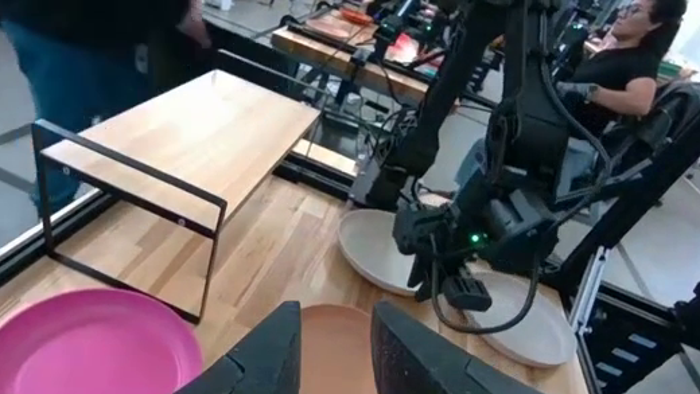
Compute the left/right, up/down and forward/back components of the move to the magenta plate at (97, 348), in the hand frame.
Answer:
22.0 centimetres left, 19.6 centimetres down and 28.4 centimetres forward, gripper frame.
